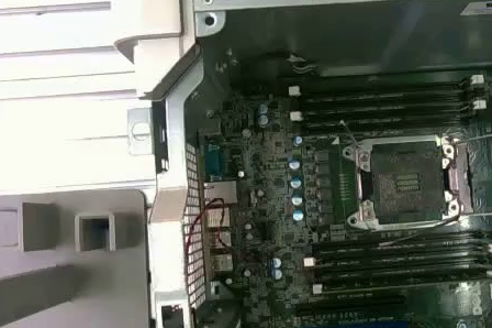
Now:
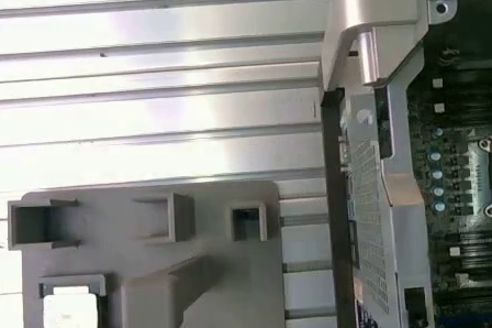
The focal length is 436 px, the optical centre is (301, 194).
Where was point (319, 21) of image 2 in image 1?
hidden
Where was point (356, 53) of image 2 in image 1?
hidden
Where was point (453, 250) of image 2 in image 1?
[307, 261]
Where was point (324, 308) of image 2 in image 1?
hidden
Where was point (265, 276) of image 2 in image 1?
[129, 285]
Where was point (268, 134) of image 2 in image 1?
hidden
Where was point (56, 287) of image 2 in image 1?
out of view
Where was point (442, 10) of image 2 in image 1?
[210, 22]
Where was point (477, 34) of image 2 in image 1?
[303, 43]
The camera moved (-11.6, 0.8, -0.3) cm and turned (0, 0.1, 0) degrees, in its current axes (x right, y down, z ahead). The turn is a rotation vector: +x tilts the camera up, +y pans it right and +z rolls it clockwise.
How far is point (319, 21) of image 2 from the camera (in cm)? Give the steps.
Same point in image 1: hidden, so can't triangulate
Estimated depth ≈ 38.2 cm
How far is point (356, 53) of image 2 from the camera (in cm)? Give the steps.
Same point in image 1: hidden, so can't triangulate
Estimated depth ≈ 26.7 cm
